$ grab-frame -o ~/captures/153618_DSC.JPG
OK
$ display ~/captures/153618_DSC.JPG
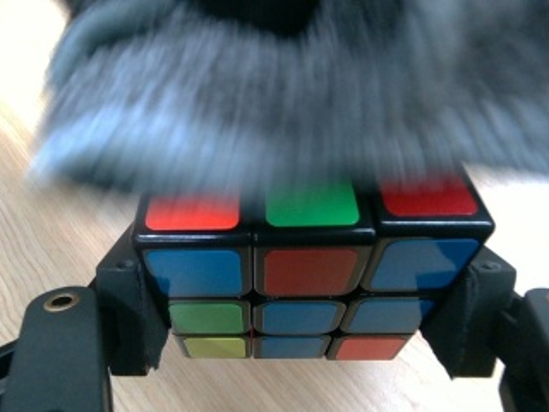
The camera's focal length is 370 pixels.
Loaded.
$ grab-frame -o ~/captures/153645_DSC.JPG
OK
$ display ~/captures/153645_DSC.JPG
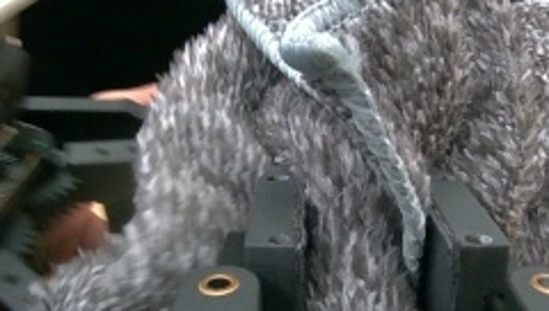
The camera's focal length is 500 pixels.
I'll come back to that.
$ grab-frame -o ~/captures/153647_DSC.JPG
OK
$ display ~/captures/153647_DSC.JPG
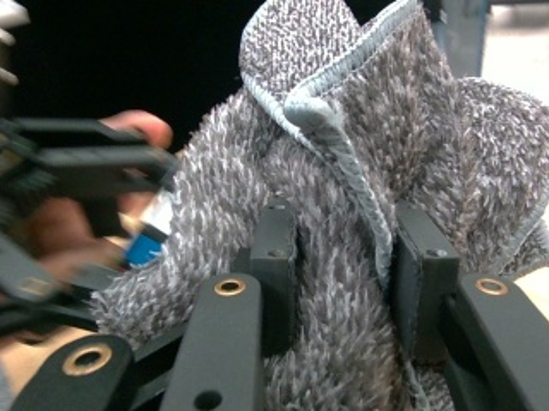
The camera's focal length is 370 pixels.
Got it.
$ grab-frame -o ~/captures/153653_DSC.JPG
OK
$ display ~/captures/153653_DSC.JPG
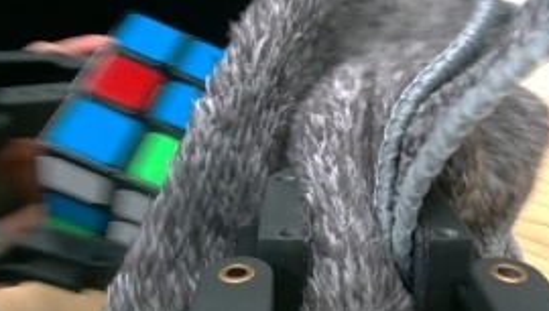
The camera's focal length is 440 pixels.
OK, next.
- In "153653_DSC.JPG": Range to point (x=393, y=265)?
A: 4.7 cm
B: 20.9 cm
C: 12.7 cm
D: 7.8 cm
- D
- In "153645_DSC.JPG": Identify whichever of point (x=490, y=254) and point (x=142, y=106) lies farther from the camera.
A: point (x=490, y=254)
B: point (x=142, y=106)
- B
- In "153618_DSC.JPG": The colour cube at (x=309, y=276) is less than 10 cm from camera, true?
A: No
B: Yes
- B
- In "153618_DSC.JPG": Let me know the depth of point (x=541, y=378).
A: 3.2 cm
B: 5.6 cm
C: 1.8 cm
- B
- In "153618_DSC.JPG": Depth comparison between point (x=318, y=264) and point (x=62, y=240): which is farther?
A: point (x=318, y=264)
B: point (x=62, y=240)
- B
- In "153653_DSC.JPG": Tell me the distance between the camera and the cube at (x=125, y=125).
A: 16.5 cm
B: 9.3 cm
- A
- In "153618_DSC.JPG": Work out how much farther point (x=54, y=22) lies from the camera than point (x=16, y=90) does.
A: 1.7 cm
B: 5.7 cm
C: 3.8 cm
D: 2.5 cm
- B
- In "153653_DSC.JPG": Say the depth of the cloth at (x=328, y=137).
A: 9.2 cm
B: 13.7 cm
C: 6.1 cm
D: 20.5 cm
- A
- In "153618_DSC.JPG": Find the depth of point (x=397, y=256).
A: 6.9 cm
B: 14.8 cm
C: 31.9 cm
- A
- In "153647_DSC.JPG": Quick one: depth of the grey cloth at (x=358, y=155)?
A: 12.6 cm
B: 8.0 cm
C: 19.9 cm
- B
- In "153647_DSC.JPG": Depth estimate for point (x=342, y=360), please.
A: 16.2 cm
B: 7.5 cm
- B
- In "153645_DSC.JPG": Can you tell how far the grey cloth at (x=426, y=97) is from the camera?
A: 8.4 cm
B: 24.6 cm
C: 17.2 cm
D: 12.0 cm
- A
